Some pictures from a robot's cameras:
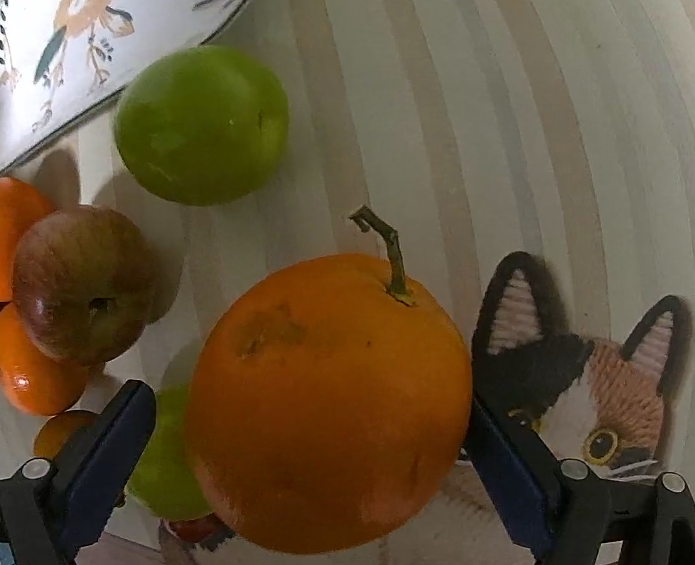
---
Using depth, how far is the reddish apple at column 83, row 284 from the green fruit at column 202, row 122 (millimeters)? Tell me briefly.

Straight line: 70 mm.

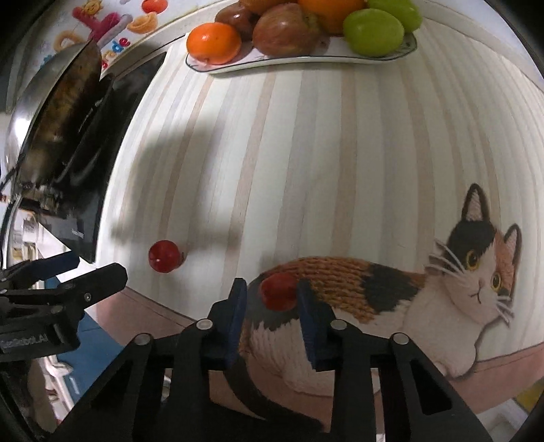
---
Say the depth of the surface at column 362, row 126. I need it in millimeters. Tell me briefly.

Estimated at 145 mm.

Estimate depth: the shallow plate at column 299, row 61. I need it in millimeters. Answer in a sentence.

The shallow plate at column 299, row 61 sits about 152 mm away.

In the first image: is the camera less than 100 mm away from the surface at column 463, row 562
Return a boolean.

False

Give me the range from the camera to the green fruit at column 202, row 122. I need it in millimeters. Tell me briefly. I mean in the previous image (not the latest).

103 mm from the camera.

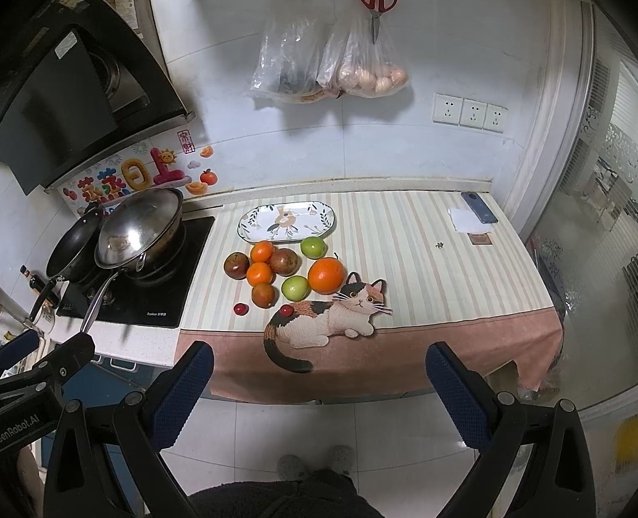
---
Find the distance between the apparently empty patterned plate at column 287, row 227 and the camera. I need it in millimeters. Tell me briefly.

It's about 729 mm away.

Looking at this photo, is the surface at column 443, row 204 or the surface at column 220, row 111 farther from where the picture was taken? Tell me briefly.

That would be the surface at column 443, row 204.

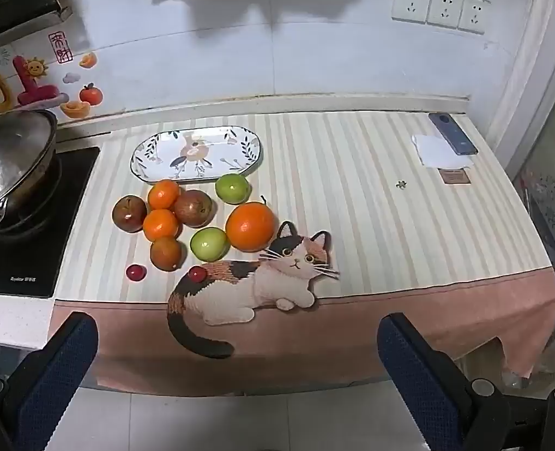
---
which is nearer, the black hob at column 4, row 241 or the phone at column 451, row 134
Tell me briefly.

That's the black hob.

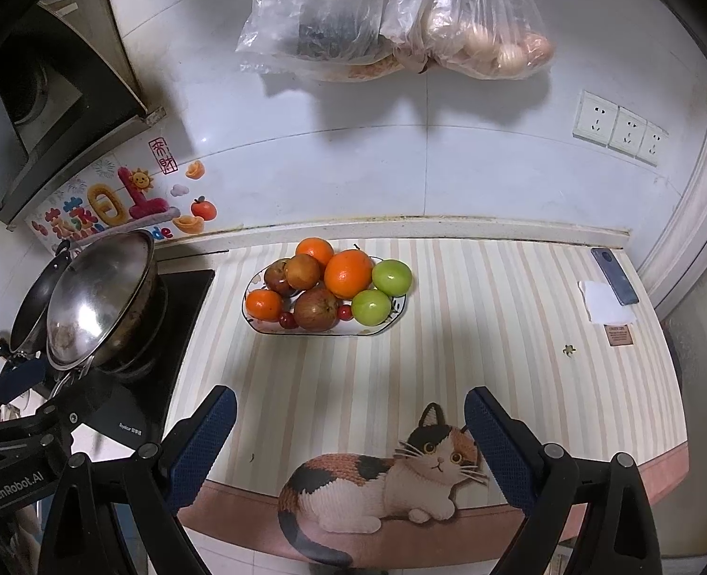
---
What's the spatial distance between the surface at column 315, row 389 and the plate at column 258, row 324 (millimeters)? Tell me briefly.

My estimate is 148 mm.

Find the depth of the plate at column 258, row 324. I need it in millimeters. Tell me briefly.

464 mm or so.

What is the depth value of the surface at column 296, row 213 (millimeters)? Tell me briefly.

I'd estimate 560 mm.

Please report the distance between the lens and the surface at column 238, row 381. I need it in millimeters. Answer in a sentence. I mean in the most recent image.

The camera is 426 mm from the surface at column 238, row 381.

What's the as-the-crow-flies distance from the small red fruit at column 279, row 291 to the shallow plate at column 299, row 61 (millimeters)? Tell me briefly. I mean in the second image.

Just about 204 mm.

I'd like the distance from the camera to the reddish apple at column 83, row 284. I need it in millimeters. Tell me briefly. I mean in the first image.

Close to 117 mm.

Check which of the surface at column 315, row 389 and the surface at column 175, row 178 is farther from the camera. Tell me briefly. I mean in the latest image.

Probably the surface at column 175, row 178.

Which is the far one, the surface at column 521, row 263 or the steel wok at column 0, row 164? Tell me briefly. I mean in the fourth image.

The surface at column 521, row 263, by depth.

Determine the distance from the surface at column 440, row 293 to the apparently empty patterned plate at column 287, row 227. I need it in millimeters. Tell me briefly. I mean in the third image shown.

Close to 450 mm.

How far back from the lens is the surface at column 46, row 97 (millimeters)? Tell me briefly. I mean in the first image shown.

Roughly 167 mm.

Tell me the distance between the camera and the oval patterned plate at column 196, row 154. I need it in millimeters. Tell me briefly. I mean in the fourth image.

About 707 mm from the camera.

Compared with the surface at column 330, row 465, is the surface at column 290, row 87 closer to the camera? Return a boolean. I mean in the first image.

False

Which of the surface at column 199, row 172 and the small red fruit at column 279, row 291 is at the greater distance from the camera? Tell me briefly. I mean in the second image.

The surface at column 199, row 172.

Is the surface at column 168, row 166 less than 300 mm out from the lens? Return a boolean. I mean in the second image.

True

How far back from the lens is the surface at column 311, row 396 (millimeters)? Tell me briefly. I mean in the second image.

Somewhere near 130 mm.

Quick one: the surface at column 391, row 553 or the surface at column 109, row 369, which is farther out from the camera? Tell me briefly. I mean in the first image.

The surface at column 109, row 369 lies farther out.

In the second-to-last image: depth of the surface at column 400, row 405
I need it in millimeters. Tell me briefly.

The depth is 1114 mm.

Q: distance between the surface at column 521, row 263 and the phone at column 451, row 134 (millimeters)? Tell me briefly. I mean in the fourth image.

Best guess: 372 mm.

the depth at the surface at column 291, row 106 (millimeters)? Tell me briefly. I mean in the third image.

It's 608 mm away.

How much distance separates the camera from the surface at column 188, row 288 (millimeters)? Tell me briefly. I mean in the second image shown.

The depth is 173 mm.

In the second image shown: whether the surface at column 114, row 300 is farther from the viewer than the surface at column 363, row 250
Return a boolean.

True

